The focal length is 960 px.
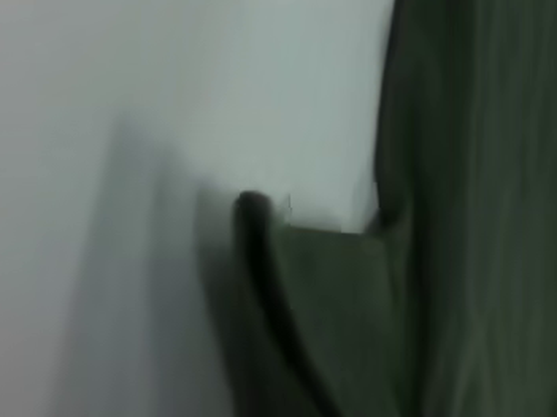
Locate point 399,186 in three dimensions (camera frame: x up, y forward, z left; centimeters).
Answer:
(0.7, 28.9, -3.6)

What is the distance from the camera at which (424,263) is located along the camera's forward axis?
0.987 feet

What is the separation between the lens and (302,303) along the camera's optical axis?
0.237 meters

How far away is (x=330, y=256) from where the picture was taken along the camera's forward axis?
251mm

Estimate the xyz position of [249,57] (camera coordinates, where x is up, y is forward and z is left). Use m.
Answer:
(0.035, 0.225, 0.007)

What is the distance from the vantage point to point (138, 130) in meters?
0.190

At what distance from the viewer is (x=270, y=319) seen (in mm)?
227

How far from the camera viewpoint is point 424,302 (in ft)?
0.984

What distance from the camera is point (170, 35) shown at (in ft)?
0.657

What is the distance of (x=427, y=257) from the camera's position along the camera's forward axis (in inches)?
11.86

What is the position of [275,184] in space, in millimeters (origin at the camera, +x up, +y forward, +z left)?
(6, 232, 1)

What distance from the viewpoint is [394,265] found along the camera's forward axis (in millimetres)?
283

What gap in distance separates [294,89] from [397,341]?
86mm
